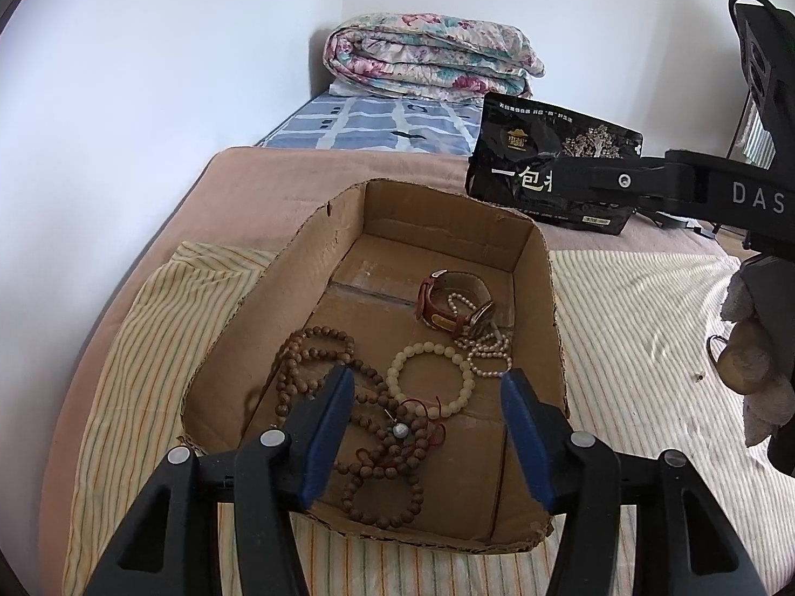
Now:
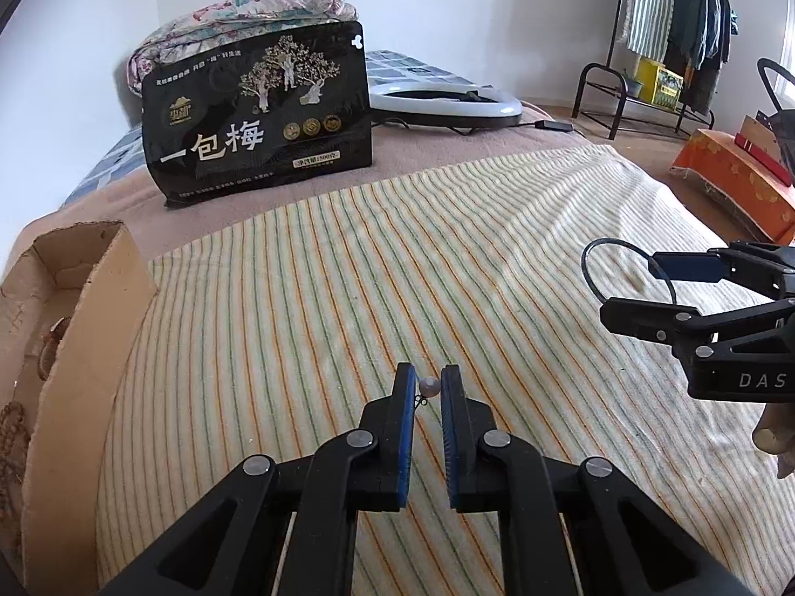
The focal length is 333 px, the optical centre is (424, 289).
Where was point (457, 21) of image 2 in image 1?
[608, 94]
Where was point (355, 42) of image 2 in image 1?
[637, 149]
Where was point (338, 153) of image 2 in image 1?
[609, 221]
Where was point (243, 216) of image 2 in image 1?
[558, 245]
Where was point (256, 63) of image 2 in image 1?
[580, 135]
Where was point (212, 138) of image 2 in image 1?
[535, 174]
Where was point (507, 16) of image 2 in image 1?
[649, 100]
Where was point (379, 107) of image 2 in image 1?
hidden
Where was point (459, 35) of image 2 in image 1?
[607, 108]
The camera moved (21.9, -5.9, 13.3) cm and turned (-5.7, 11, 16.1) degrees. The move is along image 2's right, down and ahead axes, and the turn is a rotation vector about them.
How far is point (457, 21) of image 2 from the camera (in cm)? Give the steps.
In image 1: (608, 94)
Lens distortion: too large to triangulate
Estimated depth ≈ 125.0 cm
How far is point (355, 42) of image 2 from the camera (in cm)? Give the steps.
In image 1: (637, 149)
Lens distortion: too large to triangulate
Estimated depth ≈ 24.8 cm
